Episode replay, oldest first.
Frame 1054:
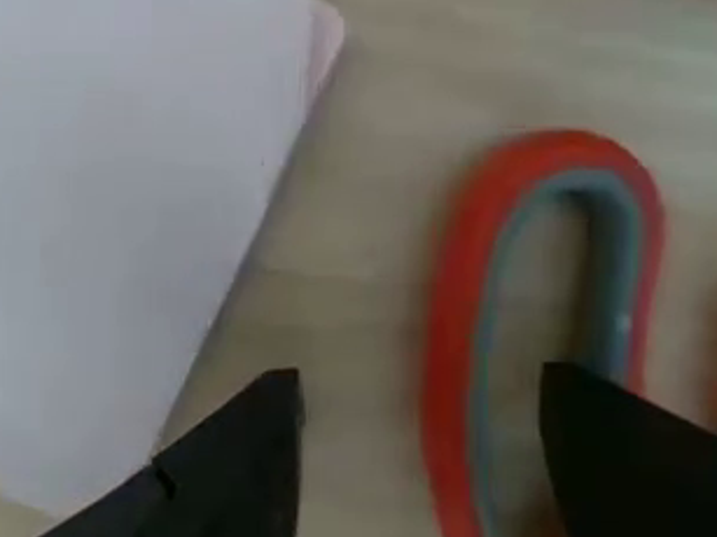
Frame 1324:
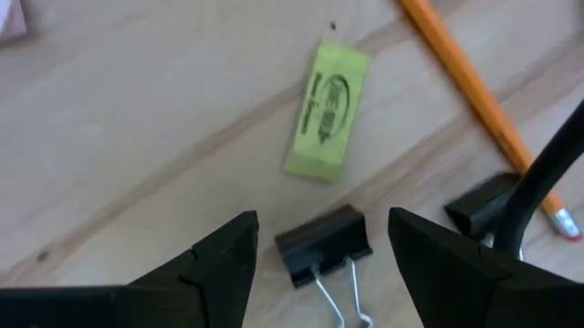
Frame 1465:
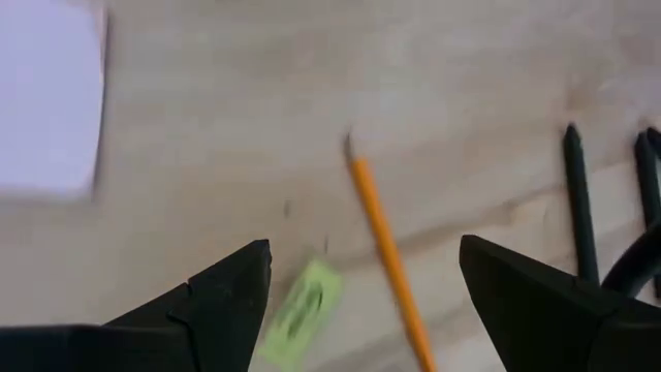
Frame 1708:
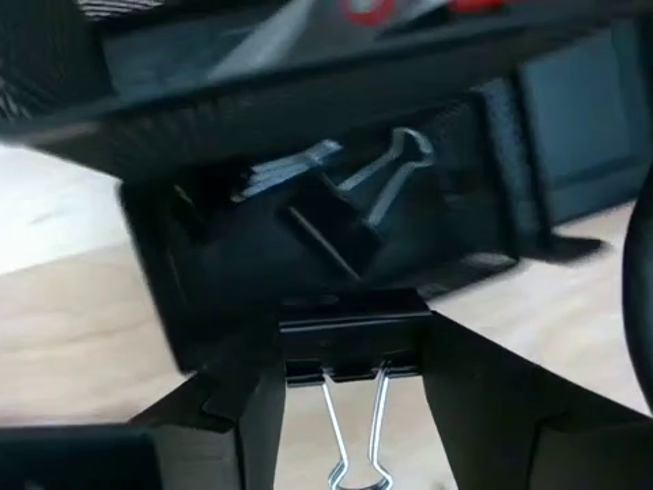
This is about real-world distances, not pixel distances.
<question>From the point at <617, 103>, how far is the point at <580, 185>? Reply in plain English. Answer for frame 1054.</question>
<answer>Roughly 1.6 centimeters in a straight line.</answer>
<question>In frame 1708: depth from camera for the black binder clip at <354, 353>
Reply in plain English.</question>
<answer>About 9.8 centimeters from the camera.</answer>
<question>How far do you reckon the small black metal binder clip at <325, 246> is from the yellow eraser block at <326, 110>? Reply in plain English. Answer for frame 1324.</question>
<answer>Somewhere around 4.9 centimeters.</answer>
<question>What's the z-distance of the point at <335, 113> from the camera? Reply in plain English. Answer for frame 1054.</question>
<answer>I'd estimate 10.3 centimeters.</answer>
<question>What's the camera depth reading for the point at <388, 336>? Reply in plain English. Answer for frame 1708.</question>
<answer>Close to 9.6 centimeters.</answer>
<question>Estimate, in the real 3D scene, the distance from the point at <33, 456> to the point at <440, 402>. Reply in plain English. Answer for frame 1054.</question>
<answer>Estimated: 5.8 centimeters.</answer>
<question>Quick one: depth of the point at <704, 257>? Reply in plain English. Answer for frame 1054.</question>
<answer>Looks like 12.0 centimeters.</answer>
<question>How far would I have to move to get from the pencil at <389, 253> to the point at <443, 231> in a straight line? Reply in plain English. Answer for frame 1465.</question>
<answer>Around 3.9 centimeters.</answer>
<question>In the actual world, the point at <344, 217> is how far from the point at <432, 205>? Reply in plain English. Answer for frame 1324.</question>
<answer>Roughly 4.0 centimeters in a straight line.</answer>
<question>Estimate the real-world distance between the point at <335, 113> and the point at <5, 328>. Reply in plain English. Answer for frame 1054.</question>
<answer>It comes to 5.3 centimeters.</answer>
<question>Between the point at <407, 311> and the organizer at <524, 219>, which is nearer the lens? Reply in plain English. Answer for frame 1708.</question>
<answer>The point at <407, 311> is nearer.</answer>
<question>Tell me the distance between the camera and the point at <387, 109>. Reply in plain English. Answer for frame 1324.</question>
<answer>Approximately 11.4 centimeters.</answer>
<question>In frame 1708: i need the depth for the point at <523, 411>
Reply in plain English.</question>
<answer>It's 6.2 centimeters away.</answer>
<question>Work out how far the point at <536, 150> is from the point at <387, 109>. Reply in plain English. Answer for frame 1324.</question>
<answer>Looks like 7.5 centimeters.</answer>
